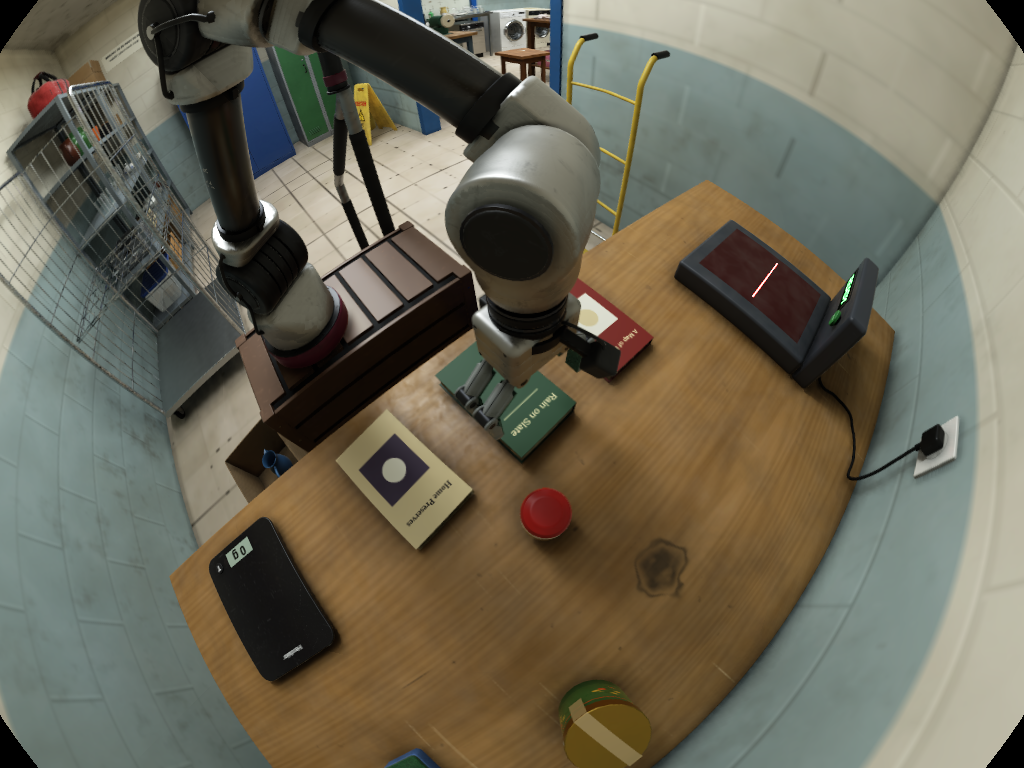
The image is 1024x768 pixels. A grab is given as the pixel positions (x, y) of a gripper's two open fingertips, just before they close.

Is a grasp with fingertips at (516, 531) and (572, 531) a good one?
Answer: Yes

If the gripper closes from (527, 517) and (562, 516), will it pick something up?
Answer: No

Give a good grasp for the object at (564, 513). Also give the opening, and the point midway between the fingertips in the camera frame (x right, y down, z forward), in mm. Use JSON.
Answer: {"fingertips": [[513, 503], [575, 526]], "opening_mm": 83, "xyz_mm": [40, 163, 435]}

